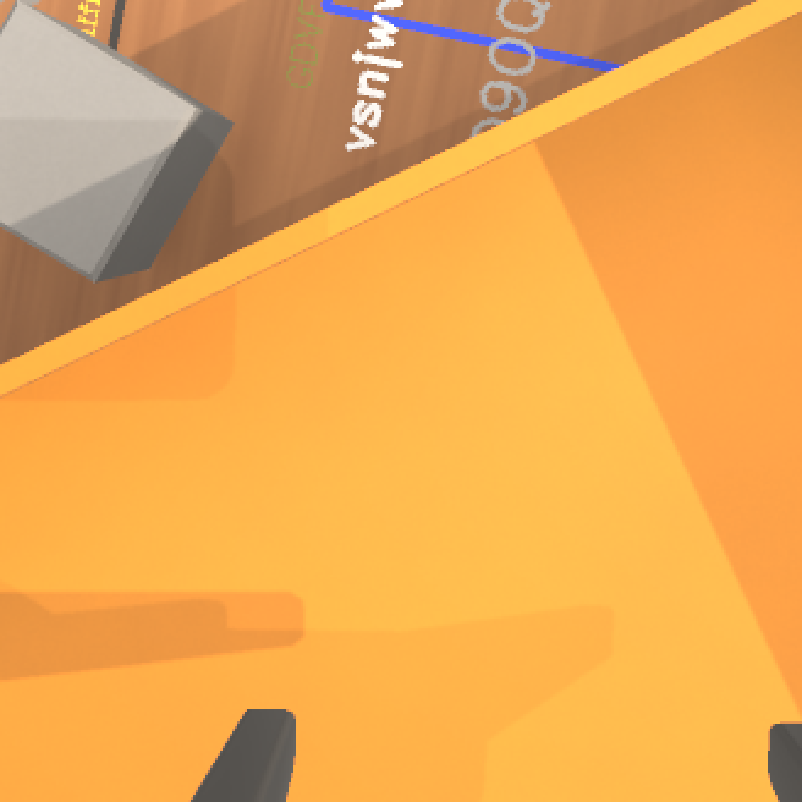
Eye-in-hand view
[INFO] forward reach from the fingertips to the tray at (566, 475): 4.2 cm.
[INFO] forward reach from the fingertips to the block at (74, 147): 1.8 cm.
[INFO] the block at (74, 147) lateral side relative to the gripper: Left.
